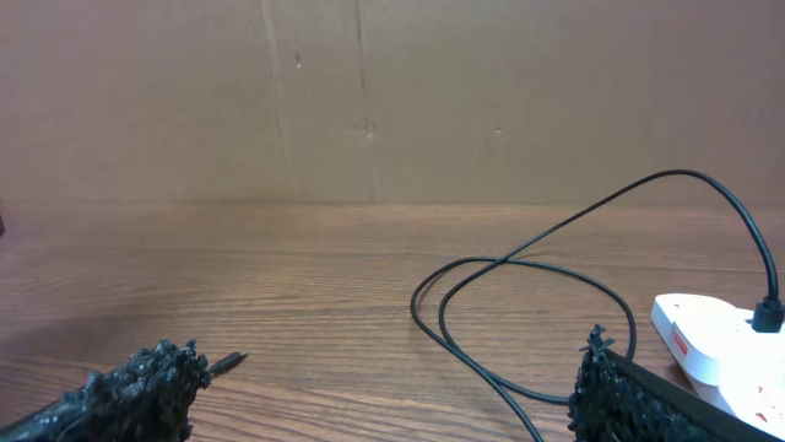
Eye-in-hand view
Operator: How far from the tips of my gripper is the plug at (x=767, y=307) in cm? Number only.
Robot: 29.3
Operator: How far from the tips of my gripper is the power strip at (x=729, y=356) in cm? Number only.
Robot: 27.7
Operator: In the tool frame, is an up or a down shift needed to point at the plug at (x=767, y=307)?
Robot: down
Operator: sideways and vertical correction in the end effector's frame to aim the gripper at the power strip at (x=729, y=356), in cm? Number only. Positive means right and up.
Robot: (21.9, -11.5)
